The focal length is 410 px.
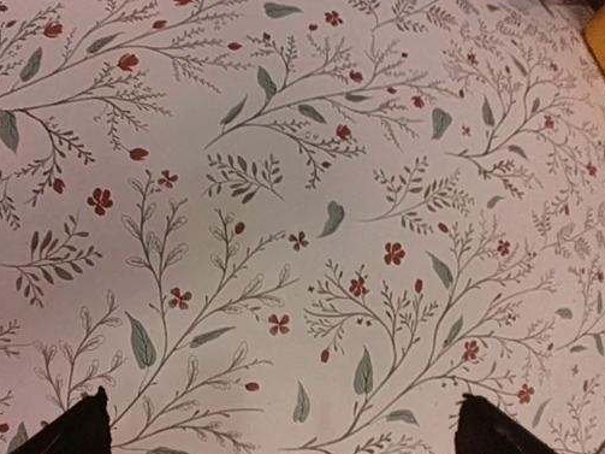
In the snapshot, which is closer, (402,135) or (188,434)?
(188,434)

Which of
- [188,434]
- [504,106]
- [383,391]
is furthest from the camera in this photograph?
[504,106]

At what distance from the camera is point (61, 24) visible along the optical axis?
0.25 meters

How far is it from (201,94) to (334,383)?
0.699ft

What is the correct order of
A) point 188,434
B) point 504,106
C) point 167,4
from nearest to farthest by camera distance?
point 188,434, point 167,4, point 504,106

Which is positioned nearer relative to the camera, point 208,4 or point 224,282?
point 224,282

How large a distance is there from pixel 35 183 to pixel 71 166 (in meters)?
0.03

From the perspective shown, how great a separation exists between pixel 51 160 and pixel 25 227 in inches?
1.84

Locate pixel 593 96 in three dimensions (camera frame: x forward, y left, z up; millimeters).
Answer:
(404, -363, 157)

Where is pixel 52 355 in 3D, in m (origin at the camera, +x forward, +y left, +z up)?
(0.206, 0.149, -0.079)

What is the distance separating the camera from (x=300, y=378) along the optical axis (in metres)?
0.24

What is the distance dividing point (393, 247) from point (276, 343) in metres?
0.10

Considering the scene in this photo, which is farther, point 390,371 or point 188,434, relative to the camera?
point 390,371

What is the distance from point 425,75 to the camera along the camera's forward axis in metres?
0.33

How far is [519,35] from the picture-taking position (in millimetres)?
386

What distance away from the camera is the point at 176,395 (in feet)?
0.73

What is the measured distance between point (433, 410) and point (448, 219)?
0.459 ft

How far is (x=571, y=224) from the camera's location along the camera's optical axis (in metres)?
0.34

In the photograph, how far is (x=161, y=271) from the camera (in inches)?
9.30

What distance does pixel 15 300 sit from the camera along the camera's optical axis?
0.21 meters

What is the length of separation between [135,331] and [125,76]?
174 millimetres

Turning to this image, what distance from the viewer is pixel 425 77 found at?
326 millimetres

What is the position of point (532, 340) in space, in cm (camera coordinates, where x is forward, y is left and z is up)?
(29.7, -19.1, -9.4)
